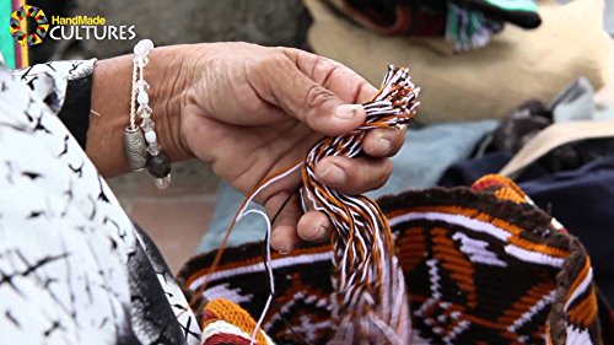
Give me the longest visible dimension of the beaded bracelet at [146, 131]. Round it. 7 centimeters
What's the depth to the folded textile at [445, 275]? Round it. 75 centimeters
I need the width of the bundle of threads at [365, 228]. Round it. 4 centimeters
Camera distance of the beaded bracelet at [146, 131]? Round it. 66 centimeters
